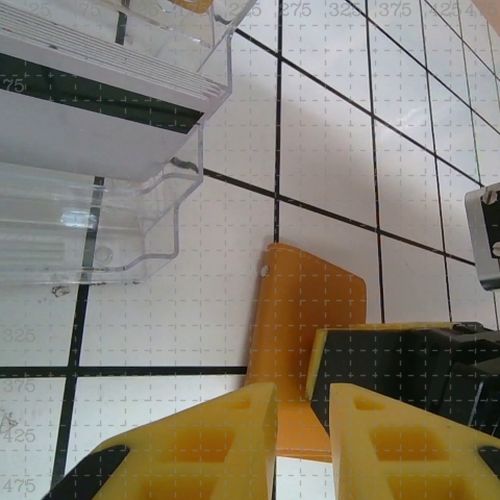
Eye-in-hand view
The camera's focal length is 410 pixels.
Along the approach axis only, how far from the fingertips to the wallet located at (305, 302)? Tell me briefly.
0.123 m.
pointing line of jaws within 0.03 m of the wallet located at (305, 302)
No
